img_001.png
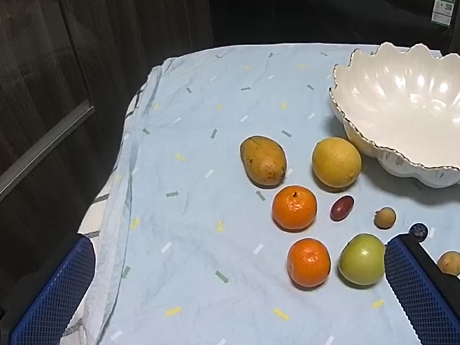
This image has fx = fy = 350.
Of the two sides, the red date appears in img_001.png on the right.
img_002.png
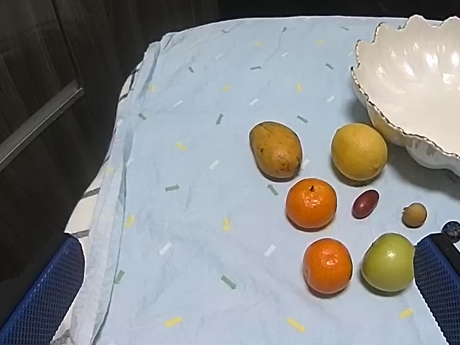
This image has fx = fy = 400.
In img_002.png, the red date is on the right.
